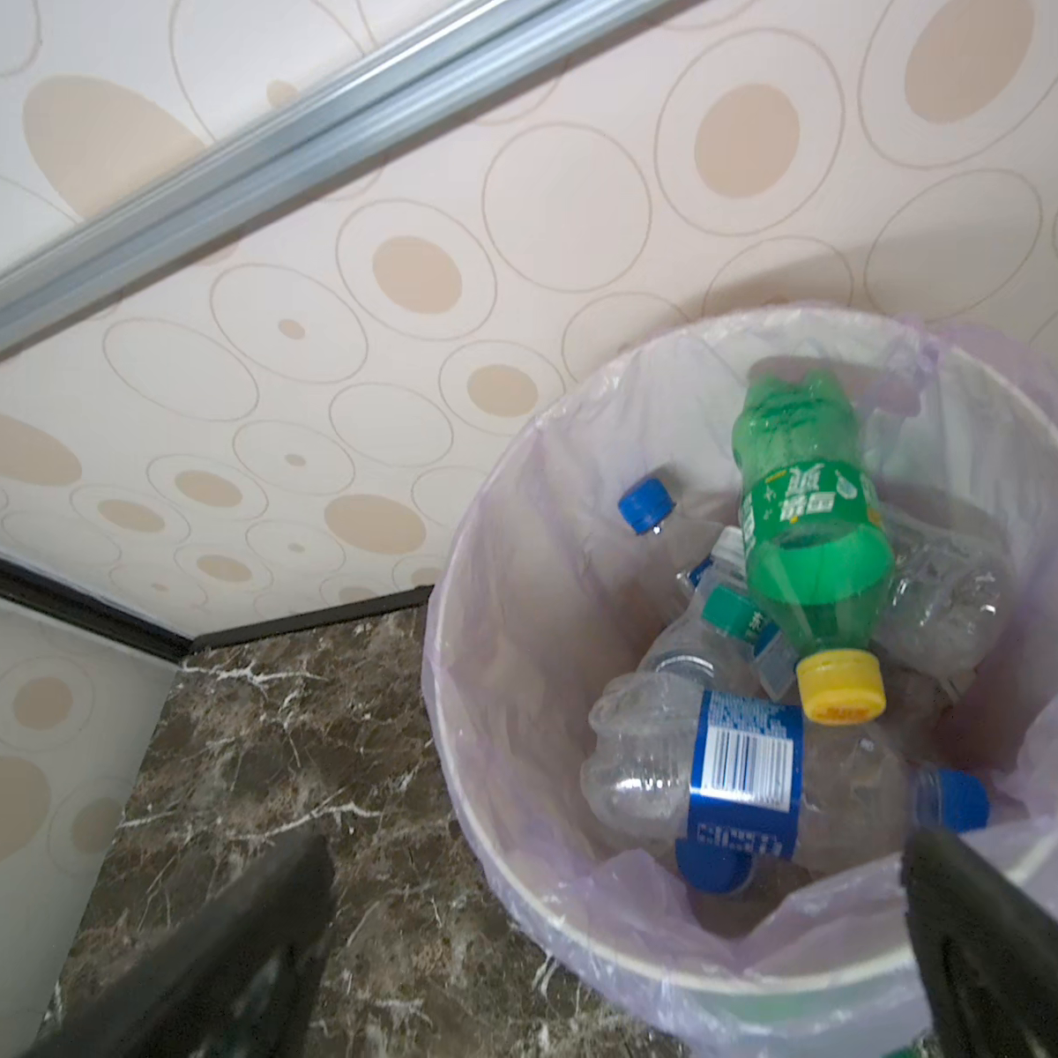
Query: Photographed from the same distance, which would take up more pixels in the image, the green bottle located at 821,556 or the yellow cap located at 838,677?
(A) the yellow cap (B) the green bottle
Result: (B)
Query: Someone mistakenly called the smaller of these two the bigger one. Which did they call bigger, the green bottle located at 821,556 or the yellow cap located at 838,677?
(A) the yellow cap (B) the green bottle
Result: (A)
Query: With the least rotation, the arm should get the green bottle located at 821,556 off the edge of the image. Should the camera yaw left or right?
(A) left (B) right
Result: (A)
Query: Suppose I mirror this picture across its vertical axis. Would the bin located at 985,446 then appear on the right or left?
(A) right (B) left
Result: (B)
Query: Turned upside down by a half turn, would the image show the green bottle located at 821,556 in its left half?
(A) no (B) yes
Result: (B)
